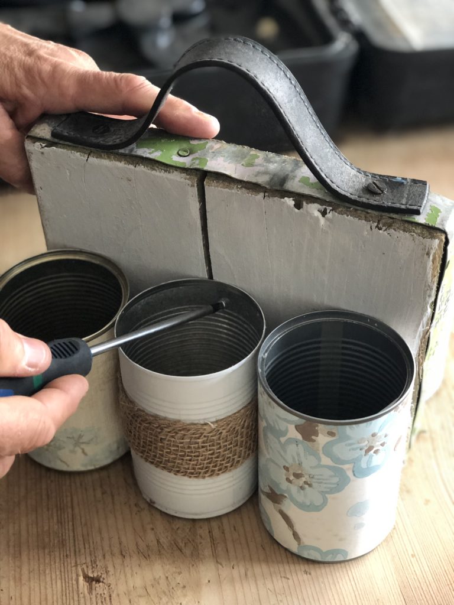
How far is the wooden board located at (321, 256) from me, looking through this camera?
571 millimetres

Checking: how far is the burlap ribbon from my camera right now?
577 millimetres

Camera-to-black leather strap range?
547 millimetres

From the camera's point of view, which is nearer: the surface at (78, 279) or the floral patterned tin can located at (332, 432)?
the floral patterned tin can located at (332, 432)

how far is the surface at (191, 195) from the black leather strap located at (285, 112) in real life
72 millimetres

what is distance of the metal screwdriver shaft located at (158, 327) to the camera
578 millimetres

How far off is the surface at (191, 195) from whoever took this picture?
585 millimetres

Give the depth of the surface at (391, 293) relative to the camera.
564 millimetres

